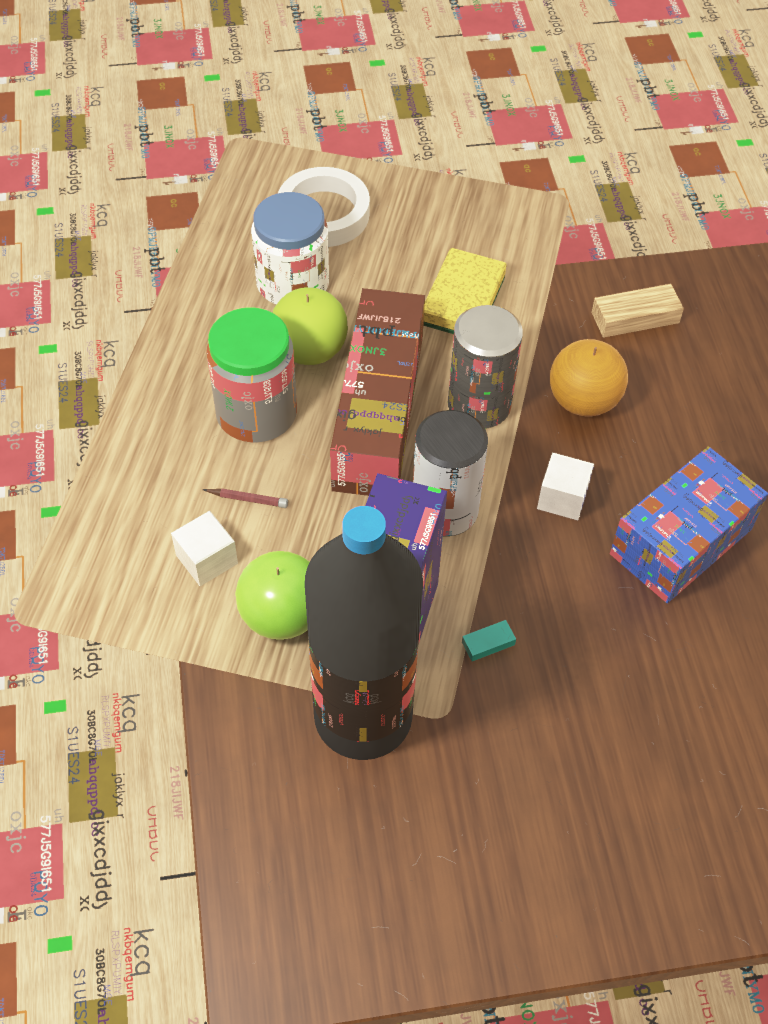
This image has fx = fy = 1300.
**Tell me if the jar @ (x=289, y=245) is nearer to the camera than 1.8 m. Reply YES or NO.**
YES.

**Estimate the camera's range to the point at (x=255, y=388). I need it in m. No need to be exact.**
1.2 m.

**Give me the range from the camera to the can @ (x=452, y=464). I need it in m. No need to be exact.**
1.2 m.

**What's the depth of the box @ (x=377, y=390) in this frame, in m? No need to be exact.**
1.3 m.

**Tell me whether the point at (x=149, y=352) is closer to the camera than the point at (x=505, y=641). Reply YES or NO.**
NO.

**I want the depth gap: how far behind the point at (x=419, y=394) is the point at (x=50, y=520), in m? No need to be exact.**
0.7 m.

